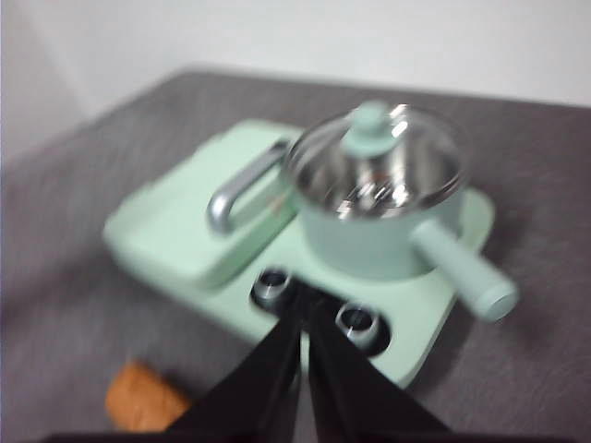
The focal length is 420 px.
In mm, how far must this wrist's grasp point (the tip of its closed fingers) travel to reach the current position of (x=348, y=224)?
213

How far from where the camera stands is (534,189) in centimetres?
51.2

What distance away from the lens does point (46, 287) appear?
52.0 cm

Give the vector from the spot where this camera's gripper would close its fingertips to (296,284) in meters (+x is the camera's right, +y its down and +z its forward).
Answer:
(-0.007, 0.030, 0.261)

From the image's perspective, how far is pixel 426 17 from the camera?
0.683 meters

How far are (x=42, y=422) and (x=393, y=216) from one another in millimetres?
369

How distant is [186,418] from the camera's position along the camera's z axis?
70 millimetres

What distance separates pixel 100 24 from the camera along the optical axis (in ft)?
3.754

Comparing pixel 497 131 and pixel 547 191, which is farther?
pixel 497 131

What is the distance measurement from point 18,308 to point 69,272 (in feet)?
0.220

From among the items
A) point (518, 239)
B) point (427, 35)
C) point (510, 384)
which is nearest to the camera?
point (510, 384)

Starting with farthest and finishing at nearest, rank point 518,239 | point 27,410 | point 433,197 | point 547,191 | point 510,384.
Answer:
point 547,191, point 518,239, point 27,410, point 510,384, point 433,197

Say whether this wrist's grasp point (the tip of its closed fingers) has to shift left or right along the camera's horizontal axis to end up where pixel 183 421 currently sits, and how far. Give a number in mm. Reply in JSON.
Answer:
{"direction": "left", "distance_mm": 21}

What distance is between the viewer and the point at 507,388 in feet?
1.127

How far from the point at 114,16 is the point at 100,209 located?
2.381ft

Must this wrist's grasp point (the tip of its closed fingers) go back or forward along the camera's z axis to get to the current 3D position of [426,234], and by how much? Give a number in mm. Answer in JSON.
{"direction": "forward", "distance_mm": 201}

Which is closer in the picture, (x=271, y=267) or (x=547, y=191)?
(x=271, y=267)

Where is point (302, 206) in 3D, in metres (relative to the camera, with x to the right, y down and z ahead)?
(0.000, -0.012, 0.361)

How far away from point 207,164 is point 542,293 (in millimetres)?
389

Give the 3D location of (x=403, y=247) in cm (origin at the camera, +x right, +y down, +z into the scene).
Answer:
(8.2, 2.3, 34.0)

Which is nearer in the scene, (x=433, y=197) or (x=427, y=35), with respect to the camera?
(x=433, y=197)

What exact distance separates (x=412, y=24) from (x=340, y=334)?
2.362 ft

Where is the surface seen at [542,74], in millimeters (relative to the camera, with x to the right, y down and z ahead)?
(365, -223, 637)

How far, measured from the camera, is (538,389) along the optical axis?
1.110ft

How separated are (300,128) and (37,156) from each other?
512mm

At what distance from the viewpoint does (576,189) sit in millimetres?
500

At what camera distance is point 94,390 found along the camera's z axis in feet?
1.317
